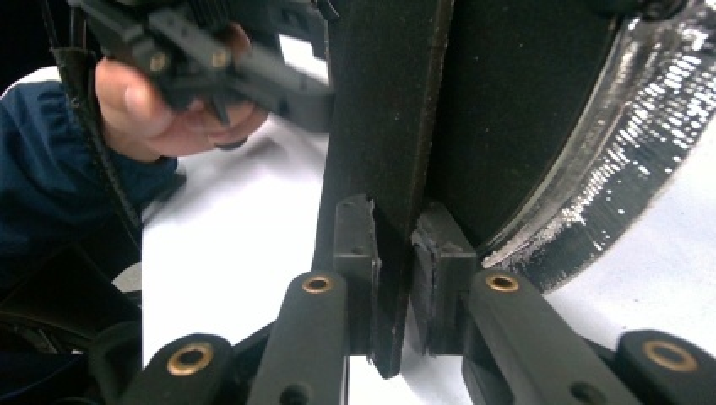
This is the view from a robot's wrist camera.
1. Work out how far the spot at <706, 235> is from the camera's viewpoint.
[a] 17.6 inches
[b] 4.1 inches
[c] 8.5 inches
[b]
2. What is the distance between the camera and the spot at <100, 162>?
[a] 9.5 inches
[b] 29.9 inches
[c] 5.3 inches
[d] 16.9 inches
[a]
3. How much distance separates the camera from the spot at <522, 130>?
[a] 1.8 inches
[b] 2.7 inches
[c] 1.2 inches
[b]
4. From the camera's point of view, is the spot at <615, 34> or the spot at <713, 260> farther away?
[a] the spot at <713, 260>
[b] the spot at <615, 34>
[a]
